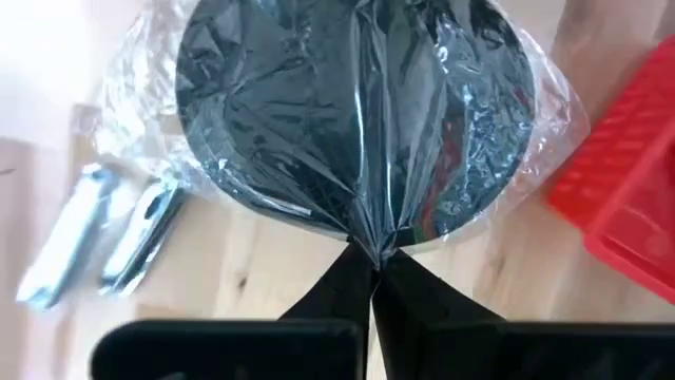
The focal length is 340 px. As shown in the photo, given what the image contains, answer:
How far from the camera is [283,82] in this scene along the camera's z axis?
4.48 inches

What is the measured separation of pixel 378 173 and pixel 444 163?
0.88 inches

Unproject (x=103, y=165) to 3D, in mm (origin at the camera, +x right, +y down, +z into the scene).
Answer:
(-121, -14, 175)

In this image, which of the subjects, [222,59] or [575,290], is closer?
[222,59]

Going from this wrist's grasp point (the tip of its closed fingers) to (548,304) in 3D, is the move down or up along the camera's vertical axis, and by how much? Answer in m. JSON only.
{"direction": "down", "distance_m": 0.041}

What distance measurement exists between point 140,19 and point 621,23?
225 mm

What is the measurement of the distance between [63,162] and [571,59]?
257 mm

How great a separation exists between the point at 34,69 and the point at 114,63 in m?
0.041

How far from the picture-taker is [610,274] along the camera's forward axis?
17.7cm

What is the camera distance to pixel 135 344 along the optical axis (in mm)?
35

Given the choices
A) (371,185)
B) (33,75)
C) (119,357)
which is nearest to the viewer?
(119,357)

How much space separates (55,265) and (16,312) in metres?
0.052

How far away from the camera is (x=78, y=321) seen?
19.2 cm

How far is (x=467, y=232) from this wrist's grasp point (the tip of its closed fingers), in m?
0.087

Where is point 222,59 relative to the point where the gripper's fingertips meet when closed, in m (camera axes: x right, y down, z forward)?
(-0.051, -0.064, 0.008)

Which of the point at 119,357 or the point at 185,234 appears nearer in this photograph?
the point at 119,357

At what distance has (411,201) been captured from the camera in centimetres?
10.4

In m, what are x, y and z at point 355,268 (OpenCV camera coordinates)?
(0.004, 0.018, 0.081)

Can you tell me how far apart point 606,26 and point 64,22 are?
0.256m

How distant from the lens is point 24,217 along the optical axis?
0.182m

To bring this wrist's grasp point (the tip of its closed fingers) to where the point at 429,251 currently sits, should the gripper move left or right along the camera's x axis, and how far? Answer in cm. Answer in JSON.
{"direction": "right", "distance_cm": 3.7}

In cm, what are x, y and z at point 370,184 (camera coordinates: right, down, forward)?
(1.0, -0.2, 10.3)

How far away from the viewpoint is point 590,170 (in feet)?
0.466

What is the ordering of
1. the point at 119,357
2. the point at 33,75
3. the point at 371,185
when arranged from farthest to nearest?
the point at 33,75 → the point at 371,185 → the point at 119,357

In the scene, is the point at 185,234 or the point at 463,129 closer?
the point at 463,129

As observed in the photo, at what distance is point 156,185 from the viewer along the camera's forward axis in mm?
174

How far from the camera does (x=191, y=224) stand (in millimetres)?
180
